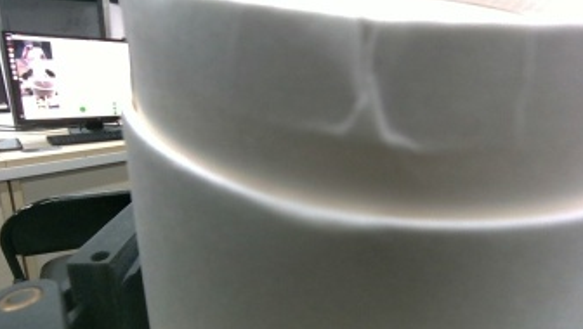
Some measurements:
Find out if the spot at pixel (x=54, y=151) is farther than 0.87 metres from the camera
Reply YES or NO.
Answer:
YES
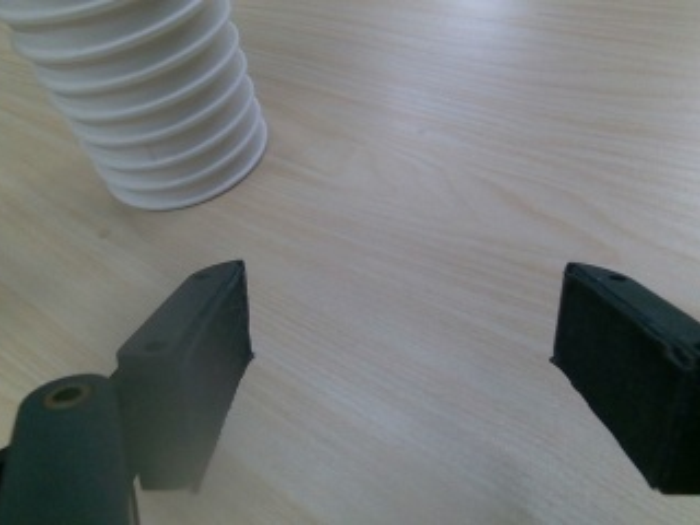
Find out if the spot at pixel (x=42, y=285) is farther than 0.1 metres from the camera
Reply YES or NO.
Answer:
YES
